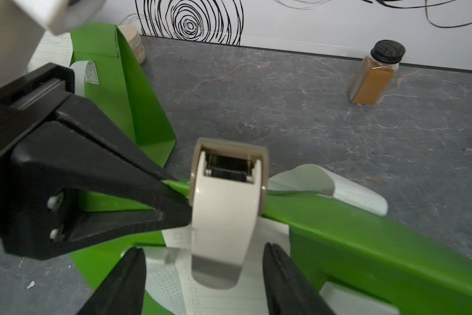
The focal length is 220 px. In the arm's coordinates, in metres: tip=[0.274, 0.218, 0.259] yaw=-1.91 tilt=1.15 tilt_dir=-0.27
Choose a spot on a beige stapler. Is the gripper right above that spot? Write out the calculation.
Beige stapler: pixel (224, 223)
Going straight down, the gripper lands at: (205, 256)
Error right in the picture ≈ 0.010 m
Error up in the picture ≈ 0.008 m
Picture right, in the arm's axes = (cos(yaw), sin(yaw)) = (cos(-1.91), sin(-1.91)) = (-0.333, -0.943)
Picture up, in the arm's axes = (-sin(yaw), cos(yaw)) = (0.943, -0.333)
Move = error right · picture right + error up · picture up = 0.010 · (-0.333, -0.943) + 0.008 · (0.943, -0.333) = (0.004, -0.012) m
New position = tip + move = (0.274, 0.218) + (0.004, -0.012) = (0.278, 0.206) m
Length of the move = √(0.004² + (-0.012)²) = 0.013 m
Lined up (within 0.02 m)? 0.013 < 0.02, so yes
